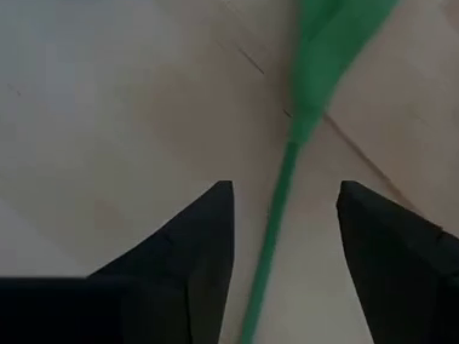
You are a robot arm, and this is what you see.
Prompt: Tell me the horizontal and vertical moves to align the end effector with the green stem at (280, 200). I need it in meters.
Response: left: 0.002 meters and down: 0.008 meters

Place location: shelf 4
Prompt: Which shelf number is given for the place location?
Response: The place location is shelf 4.

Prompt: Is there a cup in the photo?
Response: No, there is no cup in the photo.

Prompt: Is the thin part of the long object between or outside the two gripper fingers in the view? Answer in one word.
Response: Between

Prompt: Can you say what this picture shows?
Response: A long green object, thin at one end and wider at the other, lies on a pale surface with two dark gripper fingers at the bottom of the view.

